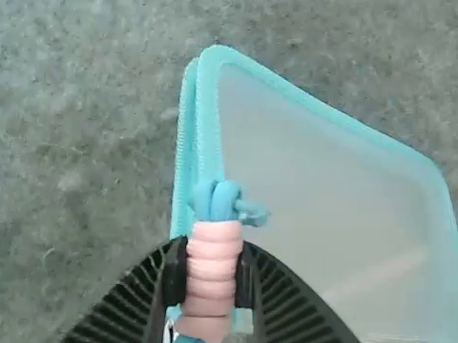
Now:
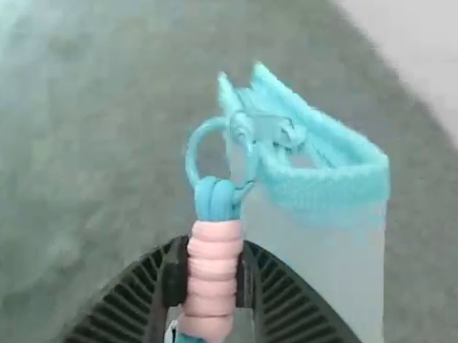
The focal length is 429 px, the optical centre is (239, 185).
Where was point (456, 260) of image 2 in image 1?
out of view
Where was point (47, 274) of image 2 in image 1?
[144, 125]
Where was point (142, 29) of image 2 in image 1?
out of view
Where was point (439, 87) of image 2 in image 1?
out of view
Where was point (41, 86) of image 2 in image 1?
out of view
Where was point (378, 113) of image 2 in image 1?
out of view
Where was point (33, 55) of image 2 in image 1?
out of view
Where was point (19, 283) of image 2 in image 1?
[120, 133]
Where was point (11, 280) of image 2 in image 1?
[113, 130]
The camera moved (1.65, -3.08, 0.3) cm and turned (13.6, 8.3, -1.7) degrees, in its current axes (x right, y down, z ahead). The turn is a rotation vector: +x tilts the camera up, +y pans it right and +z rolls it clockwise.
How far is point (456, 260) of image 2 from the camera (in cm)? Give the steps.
Match in image 1: out of view, so can't triangulate
Depth by eye ≈ 36.3 cm
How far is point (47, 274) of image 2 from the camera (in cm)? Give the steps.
Match in image 1: (144, 125)
Lens distortion: small
Corrected for the turn = (144, 125) rotated by (-13.6, -8.3, 1.7) degrees = (77, 223)
Shift in y = 223 - 274 = -51 px
Pixels from centre = 223 - 185 = 38 px
Depth = (focal length · move down - pixels from centre · move ahead) / shift = (429 · (-3.08) - 38 · 0.3) / (-51) = (-1321.32 - 11.4) / (-51) = -1332.72 / (-51) = 26.1 cm
